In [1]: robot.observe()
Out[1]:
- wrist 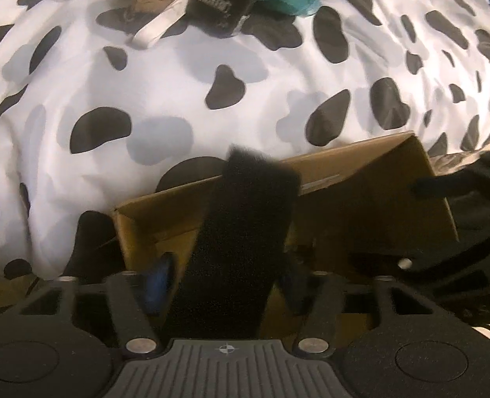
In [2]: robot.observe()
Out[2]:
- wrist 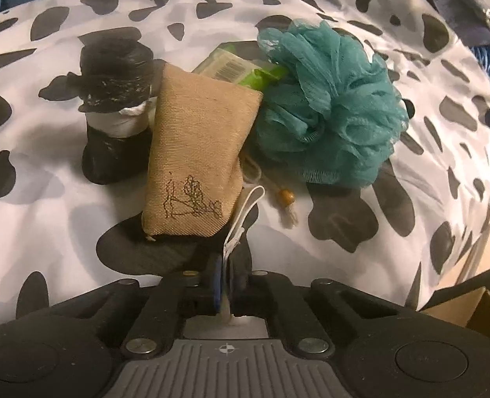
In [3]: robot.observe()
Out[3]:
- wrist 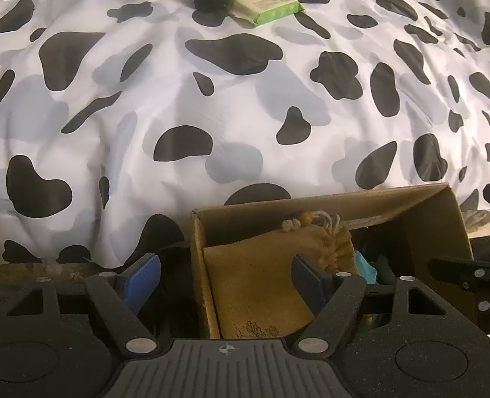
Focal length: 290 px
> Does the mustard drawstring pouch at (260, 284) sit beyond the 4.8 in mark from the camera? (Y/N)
Y
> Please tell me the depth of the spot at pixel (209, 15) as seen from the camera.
approx. 12.2 in
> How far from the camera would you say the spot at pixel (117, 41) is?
approx. 10.5 in
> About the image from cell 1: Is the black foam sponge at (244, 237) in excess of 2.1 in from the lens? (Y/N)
Y
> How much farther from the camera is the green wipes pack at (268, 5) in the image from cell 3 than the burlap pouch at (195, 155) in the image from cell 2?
6.1 in
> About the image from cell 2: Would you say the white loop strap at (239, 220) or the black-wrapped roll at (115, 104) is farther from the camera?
the white loop strap
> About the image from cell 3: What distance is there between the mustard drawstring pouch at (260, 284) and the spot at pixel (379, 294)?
approx. 5.3 in
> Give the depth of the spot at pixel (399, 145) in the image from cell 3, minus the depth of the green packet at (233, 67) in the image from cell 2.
4.5 in
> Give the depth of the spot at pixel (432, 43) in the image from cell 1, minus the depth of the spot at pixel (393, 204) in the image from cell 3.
2.4 in
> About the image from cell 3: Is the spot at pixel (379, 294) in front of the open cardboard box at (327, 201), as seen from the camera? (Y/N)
Y
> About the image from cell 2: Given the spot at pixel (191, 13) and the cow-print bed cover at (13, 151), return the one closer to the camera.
the cow-print bed cover at (13, 151)
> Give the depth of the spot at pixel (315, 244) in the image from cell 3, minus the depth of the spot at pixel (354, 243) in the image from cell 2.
1.3 in
